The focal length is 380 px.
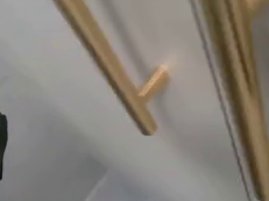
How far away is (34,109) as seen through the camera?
638 mm

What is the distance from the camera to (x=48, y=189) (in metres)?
0.74

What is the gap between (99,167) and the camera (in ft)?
2.72

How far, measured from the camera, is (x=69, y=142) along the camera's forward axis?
2.383 ft

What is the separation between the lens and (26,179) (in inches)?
27.27

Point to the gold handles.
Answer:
(231,55)

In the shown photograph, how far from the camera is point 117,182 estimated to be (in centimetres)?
88.9

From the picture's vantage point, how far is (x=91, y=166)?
2.640 ft
